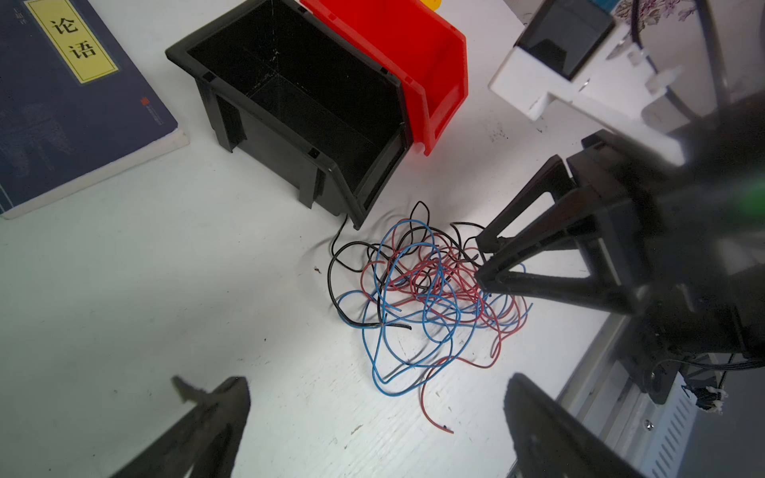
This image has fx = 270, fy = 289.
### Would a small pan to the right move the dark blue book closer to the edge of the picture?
Yes

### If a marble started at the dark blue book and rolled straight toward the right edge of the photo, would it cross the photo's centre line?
Yes

